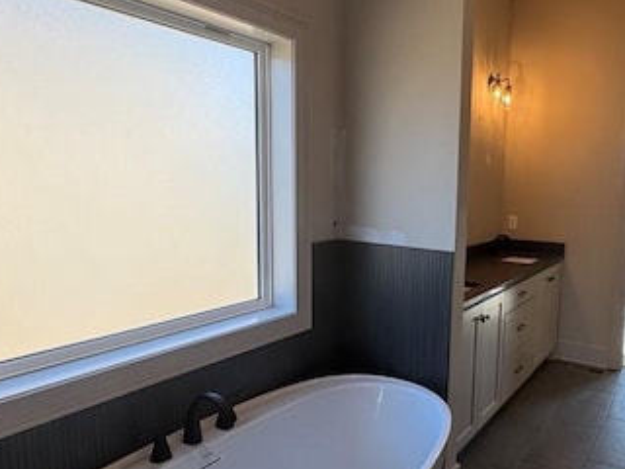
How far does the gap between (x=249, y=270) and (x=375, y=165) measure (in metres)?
0.74

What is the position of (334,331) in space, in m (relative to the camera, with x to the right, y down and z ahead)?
(0.14, 0.48, 2.40)

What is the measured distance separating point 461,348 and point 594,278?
2.03 meters

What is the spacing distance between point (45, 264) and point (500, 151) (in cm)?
326

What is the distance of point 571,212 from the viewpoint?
3558mm

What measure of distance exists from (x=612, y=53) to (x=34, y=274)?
12.4 feet

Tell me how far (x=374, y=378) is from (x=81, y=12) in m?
1.69

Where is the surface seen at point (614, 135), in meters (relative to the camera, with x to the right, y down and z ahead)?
(2.32, -0.76, 3.28)

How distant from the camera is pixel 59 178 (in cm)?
164

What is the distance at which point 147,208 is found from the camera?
186 cm

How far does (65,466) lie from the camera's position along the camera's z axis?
1.55 metres

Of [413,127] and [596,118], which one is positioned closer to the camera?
[413,127]

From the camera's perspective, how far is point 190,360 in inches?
71.9

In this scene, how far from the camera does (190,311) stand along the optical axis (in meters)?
2.02

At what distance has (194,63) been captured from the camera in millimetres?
1968

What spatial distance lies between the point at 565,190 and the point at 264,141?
8.69 ft

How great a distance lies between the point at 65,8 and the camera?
164 centimetres

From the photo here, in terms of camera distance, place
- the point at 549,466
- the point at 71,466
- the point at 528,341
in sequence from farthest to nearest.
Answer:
the point at 528,341 > the point at 549,466 > the point at 71,466

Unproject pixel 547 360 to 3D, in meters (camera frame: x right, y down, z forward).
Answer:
(1.99, 1.06, 3.67)

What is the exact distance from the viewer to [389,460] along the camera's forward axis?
6.57ft

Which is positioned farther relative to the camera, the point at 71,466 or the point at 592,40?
the point at 592,40

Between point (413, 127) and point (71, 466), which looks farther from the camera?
point (413, 127)

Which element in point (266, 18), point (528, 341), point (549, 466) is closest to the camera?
point (266, 18)
